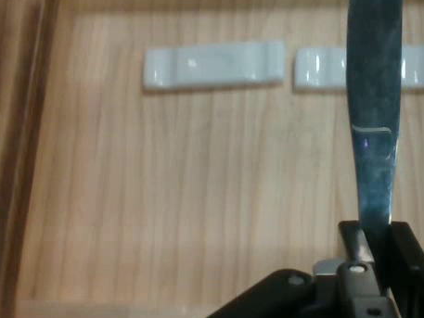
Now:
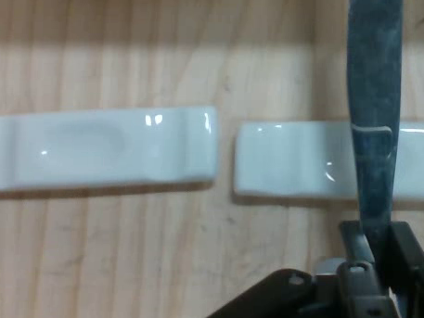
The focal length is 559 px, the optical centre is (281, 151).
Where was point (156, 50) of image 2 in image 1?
[250, 12]
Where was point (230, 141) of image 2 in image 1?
[291, 60]
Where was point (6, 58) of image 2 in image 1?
[166, 19]
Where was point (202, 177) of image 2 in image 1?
[276, 79]
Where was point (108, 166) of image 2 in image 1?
[225, 73]
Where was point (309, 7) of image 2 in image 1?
out of view
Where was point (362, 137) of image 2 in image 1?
moved
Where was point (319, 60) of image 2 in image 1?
[342, 15]
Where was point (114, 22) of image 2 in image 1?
out of view
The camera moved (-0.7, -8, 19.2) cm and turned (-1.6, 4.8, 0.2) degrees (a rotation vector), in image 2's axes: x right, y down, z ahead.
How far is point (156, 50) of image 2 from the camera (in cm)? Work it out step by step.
Match in image 1: (250, 12)
Lens distortion: small
Without the rotation = (250, 12) rotated by (1.6, -4.8, -0.2) degrees = (202, -6)
Shift in y = -6 - 50 = -56 px
Pixels from centre = -6 - 151 = -157 px
Depth = (focal length · move down - pixels from centre · move ahead) / shift = (559 · (-8) - (-157) · 19.2) / (-56) = (-4472 - (-3014.4)) / (-56) = -1457.6 / (-56) = 26.0 cm
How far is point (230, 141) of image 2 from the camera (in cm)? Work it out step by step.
Match in image 1: (291, 60)
Lens distortion: small
Without the rotation = (291, 60) rotated by (1.6, -4.8, -0.2) degrees = (244, 44)
Shift in y = 44 - 141 = -97 px
Pixels from centre = 44 - 151 = -107 px
Depth = (focal length · move down - pixels from centre · move ahead) / shift = (559 · (-8) - (-107) · 19.2) / (-97) = (-4472 - (-2054.4)) / (-97) = -2417.6 / (-97) = 24.9 cm
